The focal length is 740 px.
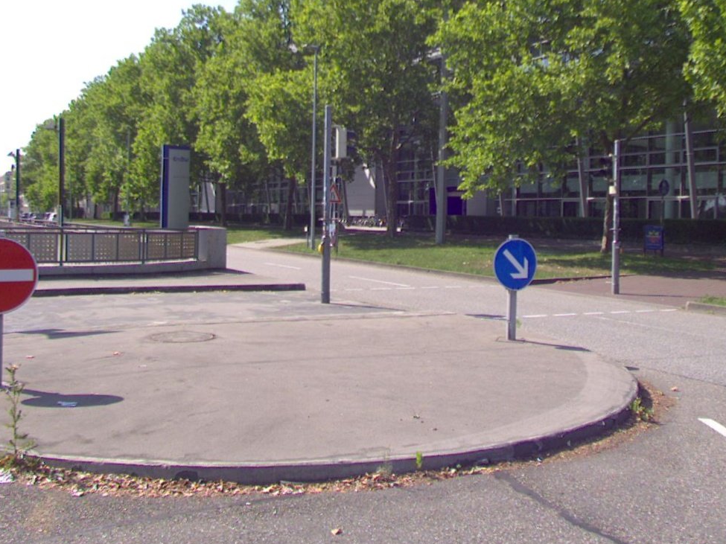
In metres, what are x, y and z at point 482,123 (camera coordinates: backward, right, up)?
(-29.53, 4.84, 5.81)

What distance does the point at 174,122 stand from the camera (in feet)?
184

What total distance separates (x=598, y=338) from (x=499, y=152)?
50.9 ft

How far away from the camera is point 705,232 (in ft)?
101

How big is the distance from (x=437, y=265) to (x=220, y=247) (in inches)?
370

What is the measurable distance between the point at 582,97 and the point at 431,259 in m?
8.15

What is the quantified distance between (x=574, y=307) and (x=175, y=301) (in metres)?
7.65

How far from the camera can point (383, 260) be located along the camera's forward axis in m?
28.9

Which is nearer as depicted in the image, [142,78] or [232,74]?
[232,74]

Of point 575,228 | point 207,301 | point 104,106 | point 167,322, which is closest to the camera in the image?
point 167,322

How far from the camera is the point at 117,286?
14.8 meters

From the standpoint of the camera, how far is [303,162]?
40447 millimetres

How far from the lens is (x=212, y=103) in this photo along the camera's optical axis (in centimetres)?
4355

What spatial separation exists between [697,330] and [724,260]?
19.0m

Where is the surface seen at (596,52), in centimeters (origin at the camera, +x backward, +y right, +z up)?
(-2115, 679, 622)

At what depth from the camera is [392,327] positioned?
960cm

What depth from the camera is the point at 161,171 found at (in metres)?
56.2

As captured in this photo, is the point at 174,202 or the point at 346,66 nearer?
the point at 346,66

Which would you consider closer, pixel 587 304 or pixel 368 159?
pixel 587 304

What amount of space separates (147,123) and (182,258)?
158ft

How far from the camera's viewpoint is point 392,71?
41740mm

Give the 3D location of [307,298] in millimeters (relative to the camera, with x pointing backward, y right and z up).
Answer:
(-14764, -1094, -502)

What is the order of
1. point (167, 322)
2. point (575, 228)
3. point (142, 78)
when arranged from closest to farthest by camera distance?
point (167, 322), point (575, 228), point (142, 78)
